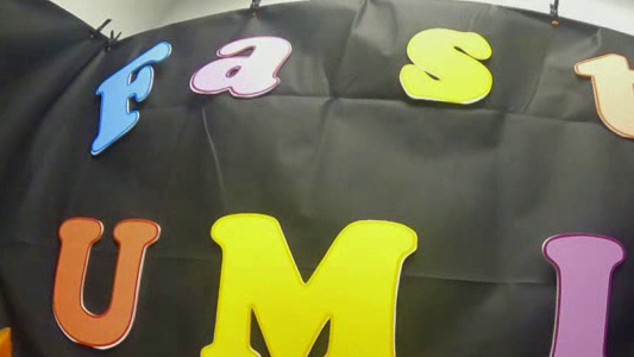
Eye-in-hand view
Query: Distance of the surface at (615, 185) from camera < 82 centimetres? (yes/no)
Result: Yes
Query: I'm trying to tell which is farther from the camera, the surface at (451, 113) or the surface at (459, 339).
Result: The surface at (451, 113)
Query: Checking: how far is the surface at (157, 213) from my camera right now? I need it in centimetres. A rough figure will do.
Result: About 72 centimetres
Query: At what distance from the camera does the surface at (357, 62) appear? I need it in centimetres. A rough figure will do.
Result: About 83 centimetres
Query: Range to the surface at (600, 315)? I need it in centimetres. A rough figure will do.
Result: About 44 centimetres
